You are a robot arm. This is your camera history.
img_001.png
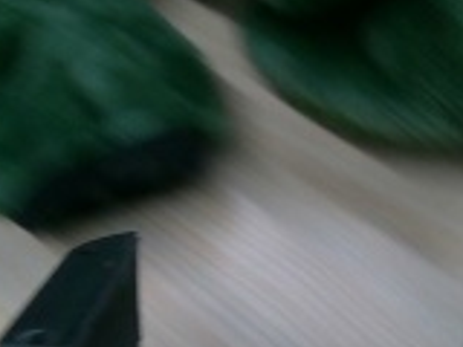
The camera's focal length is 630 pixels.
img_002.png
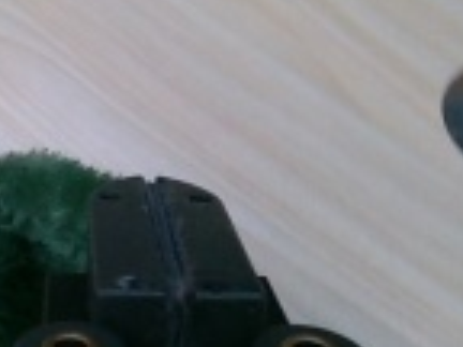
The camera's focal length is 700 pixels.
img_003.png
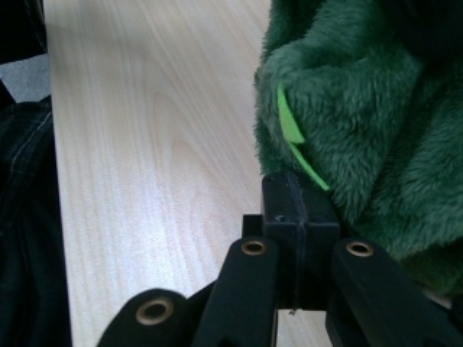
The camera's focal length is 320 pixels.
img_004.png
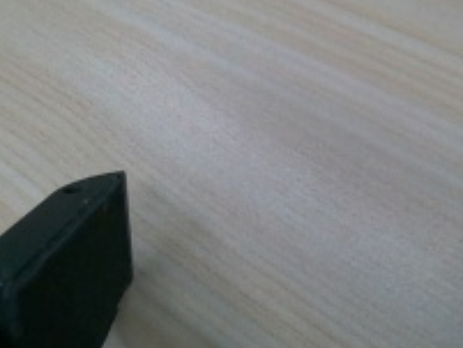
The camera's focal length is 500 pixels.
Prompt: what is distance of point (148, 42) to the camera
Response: ~13.3 cm.

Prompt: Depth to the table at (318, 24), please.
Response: ~13.1 cm.

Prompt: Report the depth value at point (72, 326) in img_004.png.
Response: ~7.1 cm.

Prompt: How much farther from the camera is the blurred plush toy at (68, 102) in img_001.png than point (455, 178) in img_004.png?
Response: 4.7 cm.

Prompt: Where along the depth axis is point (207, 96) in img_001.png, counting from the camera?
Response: ~16.1 cm.

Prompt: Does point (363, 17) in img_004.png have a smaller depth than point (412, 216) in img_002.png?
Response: Yep.

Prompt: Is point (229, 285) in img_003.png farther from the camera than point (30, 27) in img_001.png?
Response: Nope.

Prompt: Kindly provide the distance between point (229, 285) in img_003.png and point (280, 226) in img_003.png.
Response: ~2.2 cm.

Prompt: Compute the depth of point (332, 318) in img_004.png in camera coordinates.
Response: ~9.7 cm.

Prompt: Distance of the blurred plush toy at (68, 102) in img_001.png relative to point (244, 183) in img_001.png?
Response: ~4.8 cm.

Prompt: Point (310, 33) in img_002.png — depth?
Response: ~25.4 cm.

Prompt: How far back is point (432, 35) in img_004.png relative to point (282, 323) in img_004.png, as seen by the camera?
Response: ~2.9 cm.

